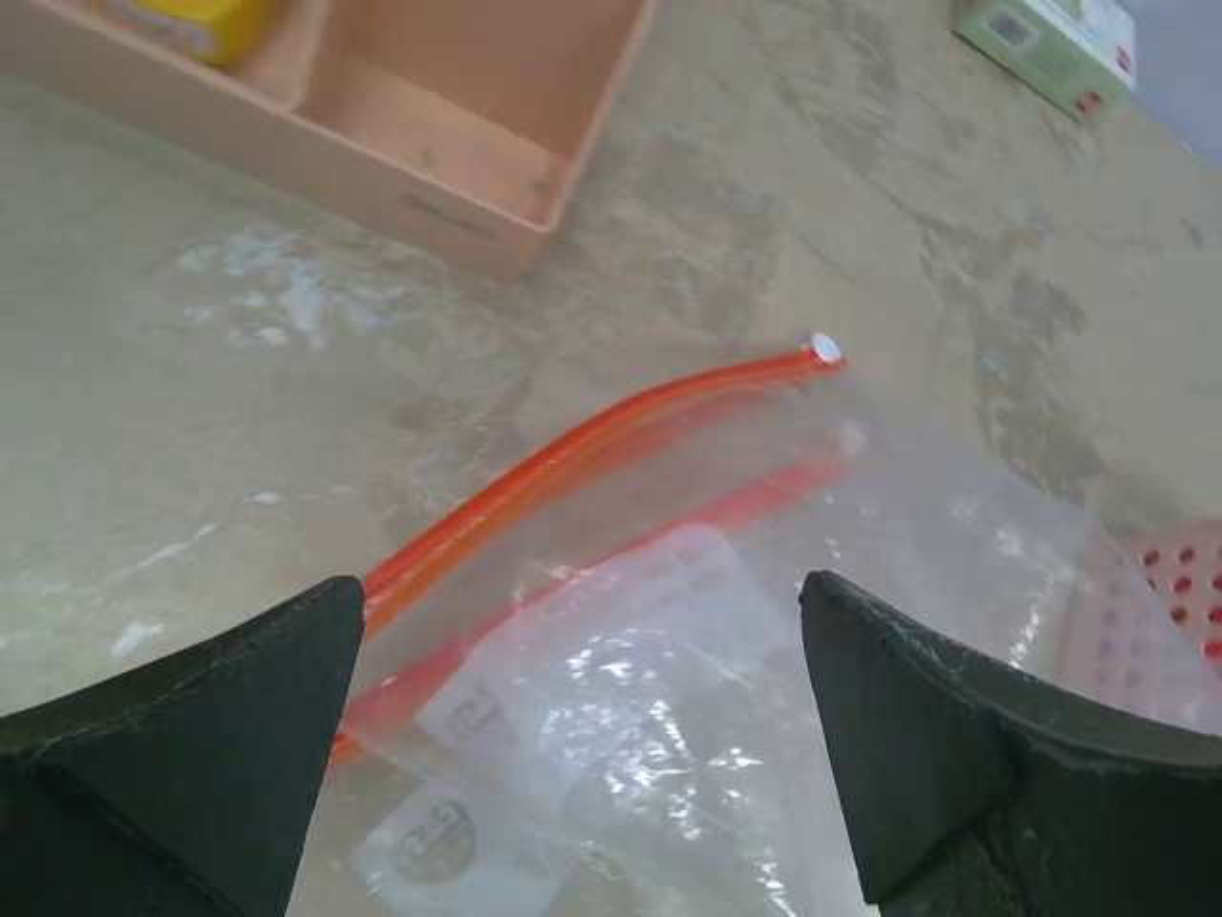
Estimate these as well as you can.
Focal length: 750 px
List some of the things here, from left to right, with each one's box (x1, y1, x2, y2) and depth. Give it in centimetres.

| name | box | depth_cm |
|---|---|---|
| beige plastic bin | [0, 0, 659, 281] | 27.5 |
| green white box | [955, 0, 1136, 118] | 41.1 |
| pink perforated basket | [1058, 518, 1222, 722] | 32.9 |

